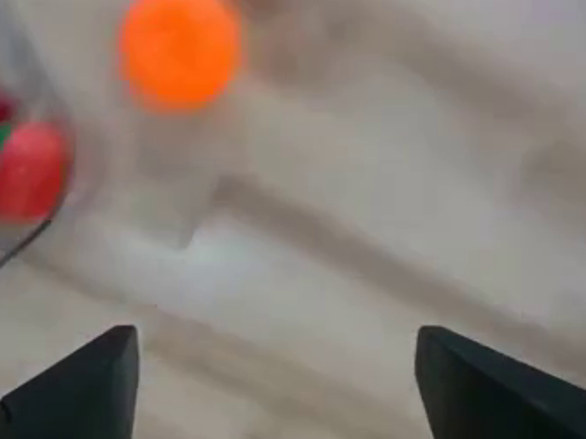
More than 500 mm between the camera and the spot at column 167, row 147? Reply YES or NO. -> NO.
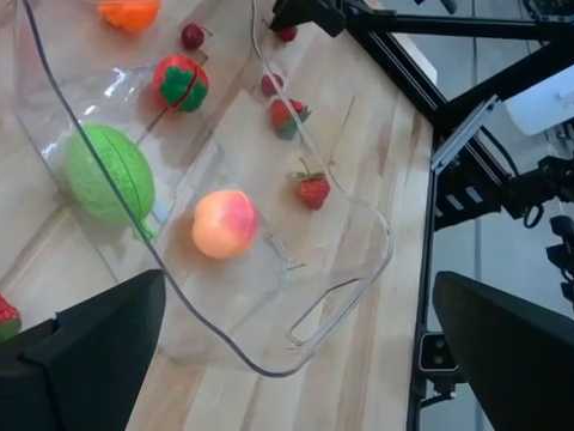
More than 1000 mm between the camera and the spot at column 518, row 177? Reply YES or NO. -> NO.
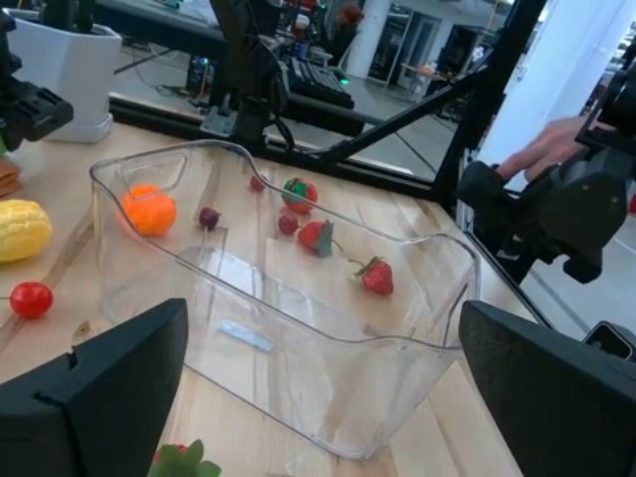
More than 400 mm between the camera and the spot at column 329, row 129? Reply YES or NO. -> YES.
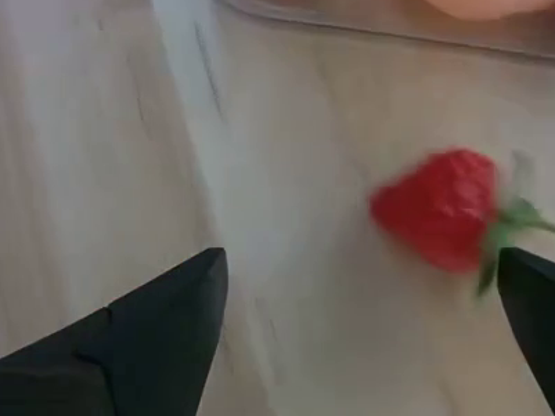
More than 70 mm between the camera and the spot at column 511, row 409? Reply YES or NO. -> YES.
